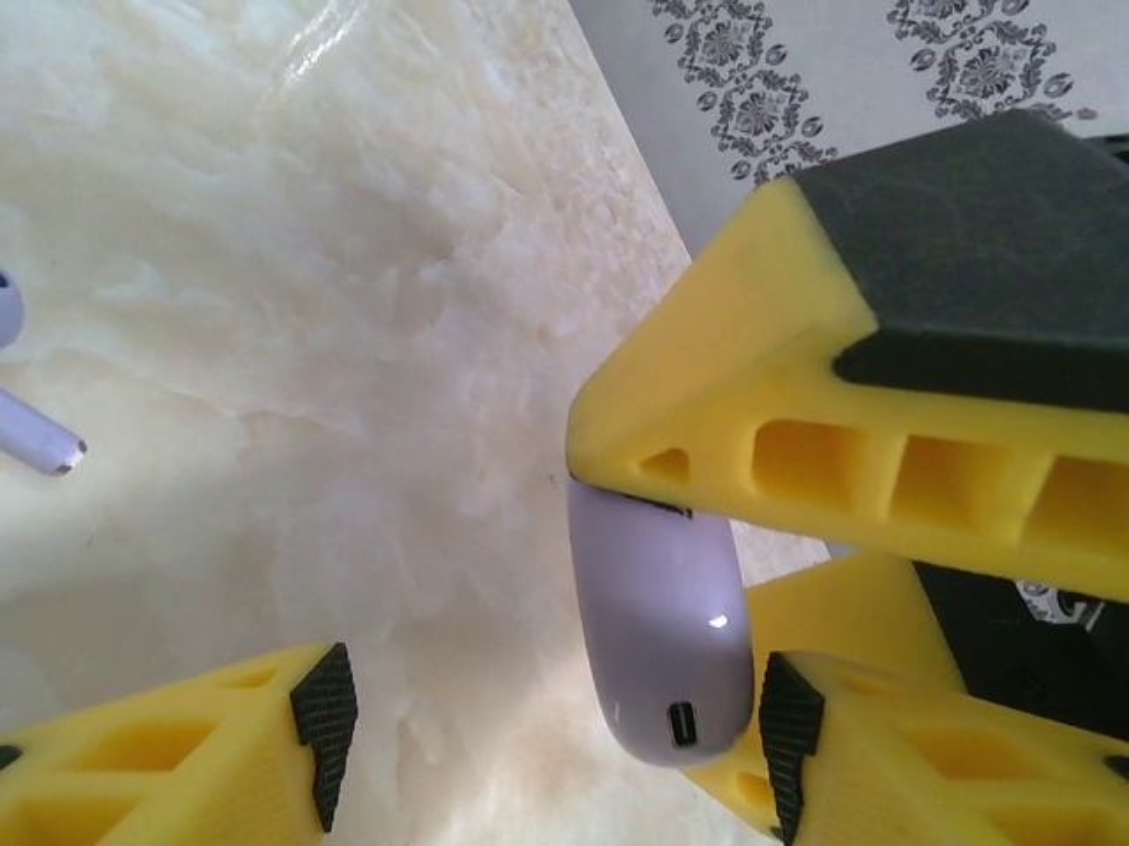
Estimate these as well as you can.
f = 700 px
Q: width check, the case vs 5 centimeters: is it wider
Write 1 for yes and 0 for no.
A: 0
